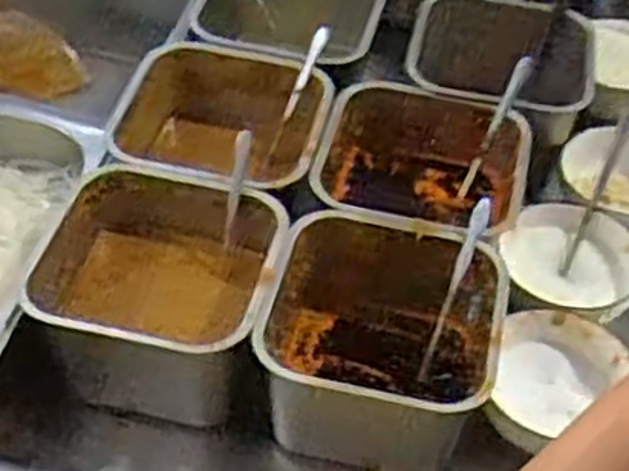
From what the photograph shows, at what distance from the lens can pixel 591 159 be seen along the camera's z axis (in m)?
0.877

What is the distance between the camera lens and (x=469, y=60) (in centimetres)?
96.4

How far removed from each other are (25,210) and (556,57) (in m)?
0.502

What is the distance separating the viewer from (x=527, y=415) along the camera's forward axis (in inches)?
29.14

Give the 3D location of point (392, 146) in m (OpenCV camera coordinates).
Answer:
(0.067, -0.077, 0.865)

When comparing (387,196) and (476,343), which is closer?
(476,343)

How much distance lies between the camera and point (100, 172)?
0.757 m

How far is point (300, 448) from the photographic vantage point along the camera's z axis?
711 millimetres

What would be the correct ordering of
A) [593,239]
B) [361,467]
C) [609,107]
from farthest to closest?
[609,107] → [593,239] → [361,467]

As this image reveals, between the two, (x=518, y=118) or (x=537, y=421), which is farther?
(x=518, y=118)

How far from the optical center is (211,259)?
0.768 m

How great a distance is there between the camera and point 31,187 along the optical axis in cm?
81.0

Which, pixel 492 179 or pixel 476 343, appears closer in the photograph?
pixel 476 343

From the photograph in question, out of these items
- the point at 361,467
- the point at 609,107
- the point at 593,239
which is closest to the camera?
the point at 361,467

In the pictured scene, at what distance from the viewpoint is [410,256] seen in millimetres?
742

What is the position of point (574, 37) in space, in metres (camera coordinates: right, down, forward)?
(0.247, -0.188, 0.951)

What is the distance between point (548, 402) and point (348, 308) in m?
0.167

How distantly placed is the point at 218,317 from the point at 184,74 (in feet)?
0.829

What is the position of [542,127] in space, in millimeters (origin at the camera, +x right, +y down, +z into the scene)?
(194, -92, 852)

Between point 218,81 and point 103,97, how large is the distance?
163 millimetres

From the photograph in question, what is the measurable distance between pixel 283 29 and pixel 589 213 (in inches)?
14.52

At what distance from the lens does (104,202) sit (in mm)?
765

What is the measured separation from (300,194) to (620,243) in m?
0.282
